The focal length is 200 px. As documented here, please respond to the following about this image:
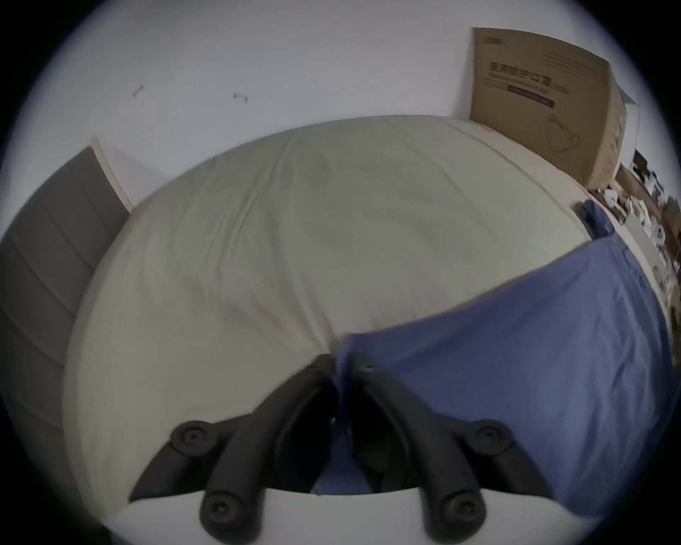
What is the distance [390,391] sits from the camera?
67 millimetres

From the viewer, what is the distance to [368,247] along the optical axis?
0.540 ft

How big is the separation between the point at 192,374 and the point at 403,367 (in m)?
0.15

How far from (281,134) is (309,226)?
0.51 meters

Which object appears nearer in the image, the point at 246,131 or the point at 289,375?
the point at 289,375

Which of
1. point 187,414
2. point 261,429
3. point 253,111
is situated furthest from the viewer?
point 253,111

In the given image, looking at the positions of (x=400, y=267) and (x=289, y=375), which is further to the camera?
(x=400, y=267)

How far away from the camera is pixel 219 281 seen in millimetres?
162

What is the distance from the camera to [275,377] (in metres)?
0.11

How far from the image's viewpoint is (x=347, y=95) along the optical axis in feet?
1.65

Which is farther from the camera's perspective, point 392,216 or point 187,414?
point 392,216

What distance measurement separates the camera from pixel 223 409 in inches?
3.79

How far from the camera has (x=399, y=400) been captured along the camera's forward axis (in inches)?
2.41

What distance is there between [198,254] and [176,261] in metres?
0.04

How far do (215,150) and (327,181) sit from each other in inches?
22.63

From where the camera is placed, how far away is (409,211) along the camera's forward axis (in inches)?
7.45

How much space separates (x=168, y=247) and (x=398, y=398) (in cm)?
31.8

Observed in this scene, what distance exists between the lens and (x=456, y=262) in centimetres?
14.5

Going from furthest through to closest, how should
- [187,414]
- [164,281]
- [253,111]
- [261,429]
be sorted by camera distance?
[253,111] → [164,281] → [187,414] → [261,429]

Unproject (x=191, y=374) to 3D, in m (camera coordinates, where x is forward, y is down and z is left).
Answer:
(0.111, 0.076, 0.112)

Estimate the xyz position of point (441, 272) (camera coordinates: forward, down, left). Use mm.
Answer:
(141, -1, -77)

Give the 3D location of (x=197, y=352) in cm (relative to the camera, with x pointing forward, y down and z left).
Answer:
(12.2, 6.1, 11.0)

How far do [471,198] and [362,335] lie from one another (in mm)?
205
